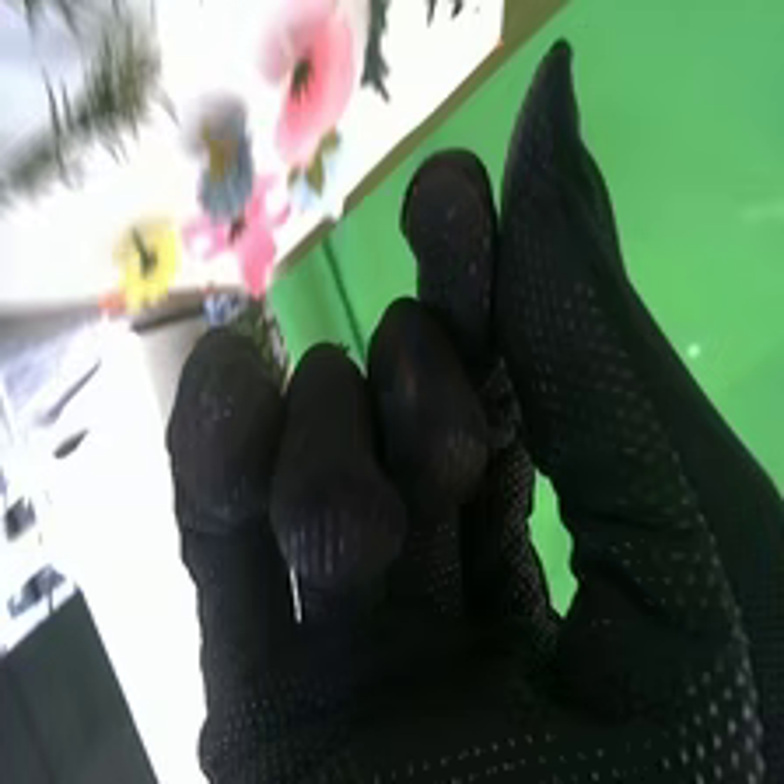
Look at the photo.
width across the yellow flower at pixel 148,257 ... 3.4 cm
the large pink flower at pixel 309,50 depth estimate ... 20.1 cm
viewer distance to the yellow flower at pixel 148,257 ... 24.9 cm
